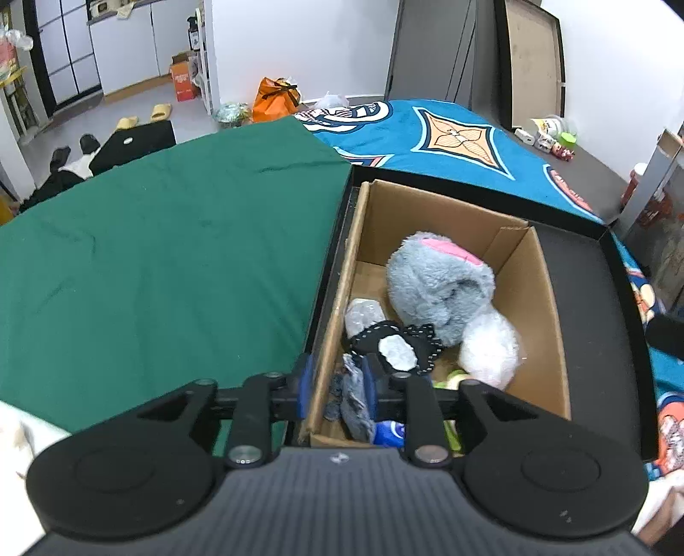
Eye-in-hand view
How far is the cardboard box at pixel (551, 299) from the grey plush toy at pixel (435, 291)?
Straight line: 9.0 cm.

How far is point (291, 217) from the white fluffy ball at pixel (491, 350)?
Straight line: 26.7 cm.

How far is point (378, 207) from point (551, 248)?
Straight line: 27.7 cm.

How far is point (517, 54) from point (350, 42)?
Straight line: 95.6 cm.

How far is point (439, 198) from point (508, 310)?
Straight line: 11.5 cm.

how far away is the white fluffy ball at pixel (491, 350) from the camera in this shot
Around 20.7 cm.

Measured from the camera, is point (378, 207) farther than the cardboard box at pixel (551, 299)?
yes

